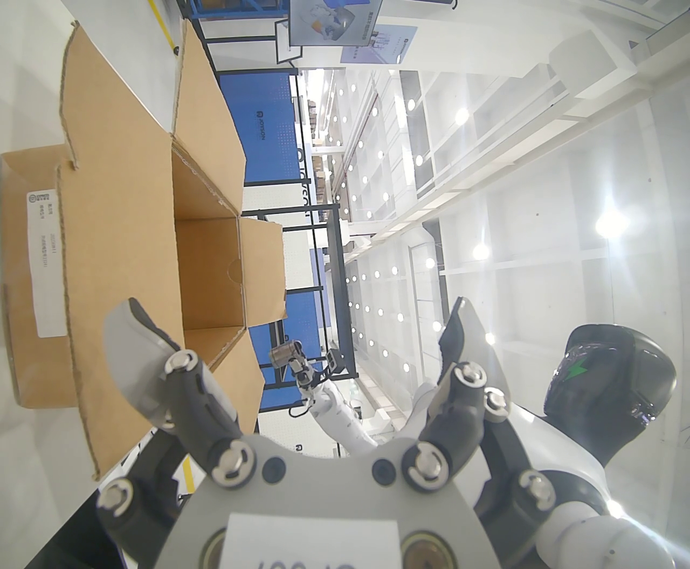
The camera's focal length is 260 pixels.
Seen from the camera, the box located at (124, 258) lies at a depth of 14.9 centimeters.
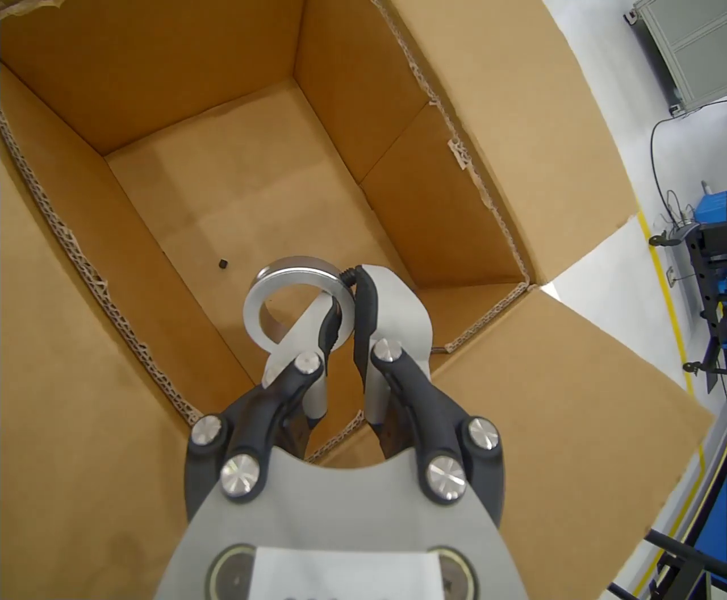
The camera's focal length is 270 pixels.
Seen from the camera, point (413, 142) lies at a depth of 21.4 centimeters.
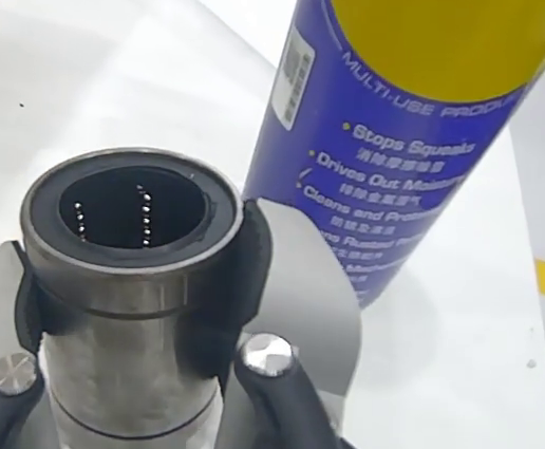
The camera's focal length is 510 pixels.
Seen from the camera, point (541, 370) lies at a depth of 20.0 centimeters.
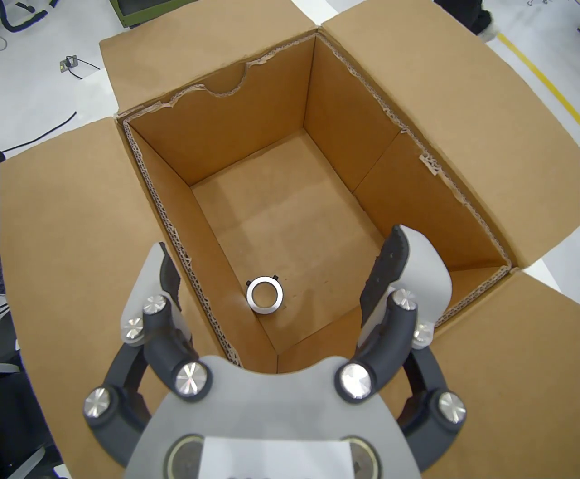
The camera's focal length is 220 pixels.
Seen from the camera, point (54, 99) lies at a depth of 116.8 centimeters.
